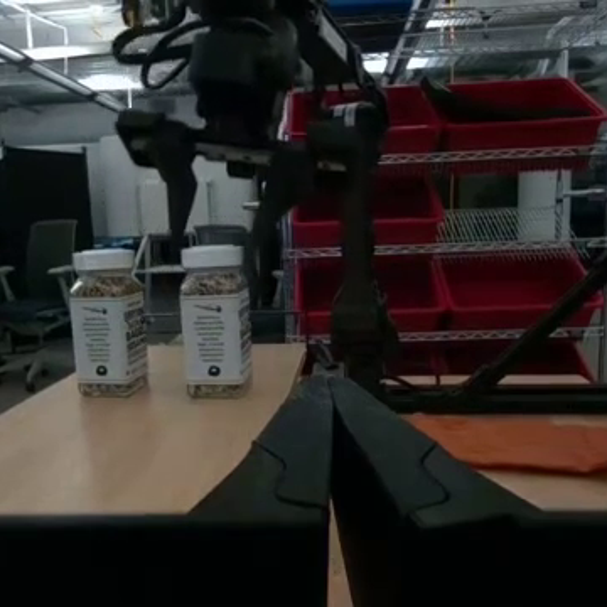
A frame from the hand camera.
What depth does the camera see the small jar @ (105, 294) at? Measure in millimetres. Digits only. 390
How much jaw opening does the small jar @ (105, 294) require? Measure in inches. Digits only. 2.0
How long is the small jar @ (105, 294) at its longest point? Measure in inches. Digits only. 4.2
